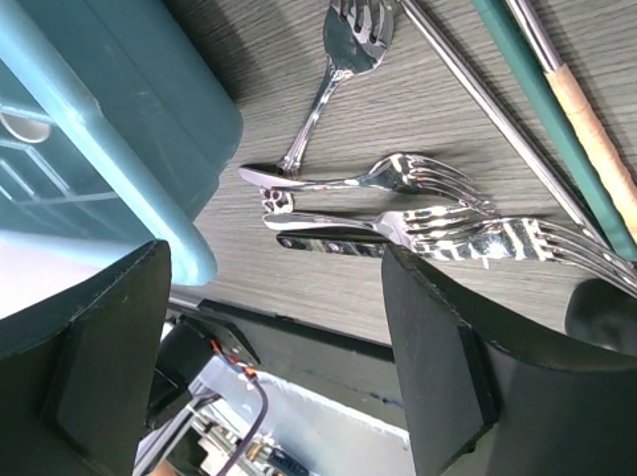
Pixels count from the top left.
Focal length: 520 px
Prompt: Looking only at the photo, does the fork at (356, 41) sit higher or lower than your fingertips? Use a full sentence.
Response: In the photo, the fork at (356, 41) appears higher than the fingertips.

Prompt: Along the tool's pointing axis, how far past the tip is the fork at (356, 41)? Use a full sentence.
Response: To be level with the fork at (356, 41), the gripper must still advance 8.3 centimetres.

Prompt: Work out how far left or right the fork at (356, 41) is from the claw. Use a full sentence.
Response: The left/right displacement of the fork at (356, 41) relative to the tool tip is 3.0 centimetres to the right.

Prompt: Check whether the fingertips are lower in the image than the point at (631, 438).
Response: No.

